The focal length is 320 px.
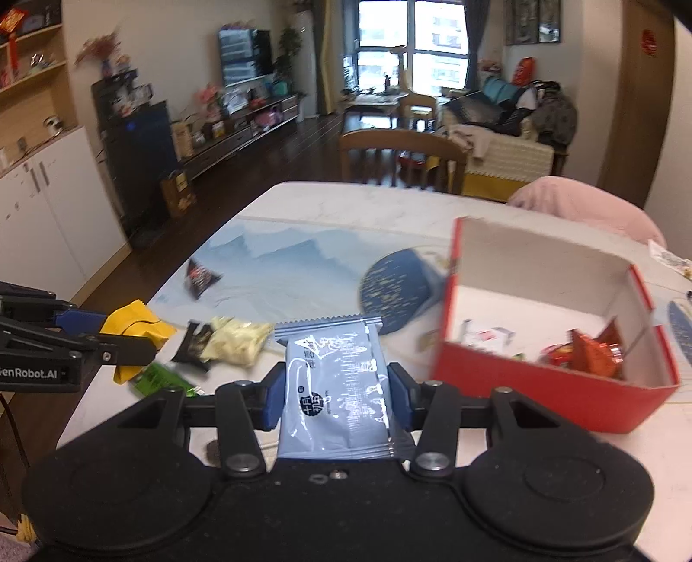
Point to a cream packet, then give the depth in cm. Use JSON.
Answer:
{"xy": [238, 340], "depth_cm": 34.1}

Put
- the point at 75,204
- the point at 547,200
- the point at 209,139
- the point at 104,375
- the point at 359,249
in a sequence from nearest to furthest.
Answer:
the point at 104,375, the point at 359,249, the point at 547,200, the point at 75,204, the point at 209,139

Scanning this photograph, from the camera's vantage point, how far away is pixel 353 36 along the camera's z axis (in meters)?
3.67

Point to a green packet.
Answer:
[160,381]

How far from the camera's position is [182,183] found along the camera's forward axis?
6.969 feet

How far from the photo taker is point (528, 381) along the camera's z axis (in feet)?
0.77

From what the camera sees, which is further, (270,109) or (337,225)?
(270,109)

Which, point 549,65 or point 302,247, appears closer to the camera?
point 302,247

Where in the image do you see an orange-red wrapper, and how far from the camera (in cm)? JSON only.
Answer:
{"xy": [584, 352], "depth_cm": 25.7}

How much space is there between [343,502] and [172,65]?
3.27m

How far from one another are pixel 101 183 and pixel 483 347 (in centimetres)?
216.2

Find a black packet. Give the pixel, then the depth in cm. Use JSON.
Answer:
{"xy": [195, 344], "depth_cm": 35.1}

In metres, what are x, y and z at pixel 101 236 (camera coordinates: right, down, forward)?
(-1.518, -0.373, 1.627)

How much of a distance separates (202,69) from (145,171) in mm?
1505

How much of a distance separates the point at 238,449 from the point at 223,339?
0.30m

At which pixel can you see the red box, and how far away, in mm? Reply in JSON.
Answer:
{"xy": [554, 389], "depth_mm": 228}

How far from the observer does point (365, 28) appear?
3.55 m

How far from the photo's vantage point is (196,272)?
1.437 feet

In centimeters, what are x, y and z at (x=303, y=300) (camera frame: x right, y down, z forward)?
(-4.9, 0.8, 43.7)

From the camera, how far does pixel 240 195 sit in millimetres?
2406

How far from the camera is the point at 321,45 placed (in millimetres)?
3612

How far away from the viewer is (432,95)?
393.3 centimetres
